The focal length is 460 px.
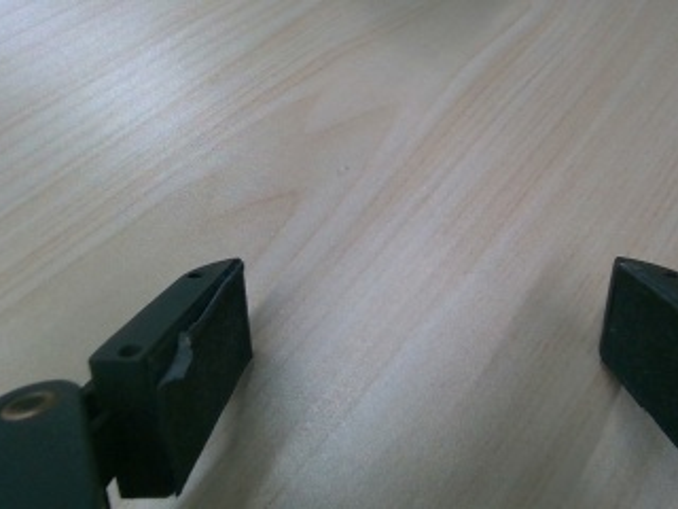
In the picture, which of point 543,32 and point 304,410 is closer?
point 304,410

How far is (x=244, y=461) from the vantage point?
0.313 feet

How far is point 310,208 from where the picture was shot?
4.86 inches

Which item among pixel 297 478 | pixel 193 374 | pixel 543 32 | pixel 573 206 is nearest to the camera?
pixel 193 374

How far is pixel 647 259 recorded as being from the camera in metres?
0.110

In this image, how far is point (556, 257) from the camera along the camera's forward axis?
111mm

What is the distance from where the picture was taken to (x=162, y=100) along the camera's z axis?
0.479 feet

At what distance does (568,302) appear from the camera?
0.106 meters

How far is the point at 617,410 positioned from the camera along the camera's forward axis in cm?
9.4

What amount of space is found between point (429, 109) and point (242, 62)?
6.3cm

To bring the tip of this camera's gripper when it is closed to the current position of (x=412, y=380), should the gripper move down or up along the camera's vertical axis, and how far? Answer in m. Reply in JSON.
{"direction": "down", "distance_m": 0.021}

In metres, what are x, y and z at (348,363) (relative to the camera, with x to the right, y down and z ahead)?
(0.002, 0.024, 0.103)

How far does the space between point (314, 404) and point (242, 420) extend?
0.051 feet

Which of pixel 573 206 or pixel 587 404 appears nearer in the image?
pixel 587 404

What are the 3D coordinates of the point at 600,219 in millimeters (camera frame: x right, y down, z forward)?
(70, -9, 116)

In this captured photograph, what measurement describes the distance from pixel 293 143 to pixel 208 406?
0.082 meters

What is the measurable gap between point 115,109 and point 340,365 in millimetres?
106

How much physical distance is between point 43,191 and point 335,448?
10.5 cm

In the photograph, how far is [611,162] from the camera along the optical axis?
0.124 meters

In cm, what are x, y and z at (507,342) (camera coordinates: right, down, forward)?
(3.9, 2.0, 10.2)

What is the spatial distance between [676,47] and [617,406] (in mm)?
128

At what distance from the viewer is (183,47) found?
158 mm

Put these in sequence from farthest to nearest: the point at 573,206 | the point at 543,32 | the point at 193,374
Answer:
the point at 543,32 > the point at 573,206 > the point at 193,374

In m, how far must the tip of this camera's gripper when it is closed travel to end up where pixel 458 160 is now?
0.040

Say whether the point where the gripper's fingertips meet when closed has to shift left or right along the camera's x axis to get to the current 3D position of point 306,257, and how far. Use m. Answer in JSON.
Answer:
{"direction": "left", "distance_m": 0.029}

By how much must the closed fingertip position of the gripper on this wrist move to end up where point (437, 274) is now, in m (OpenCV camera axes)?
(0.004, -0.001, 0.001)

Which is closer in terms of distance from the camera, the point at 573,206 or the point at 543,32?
the point at 573,206
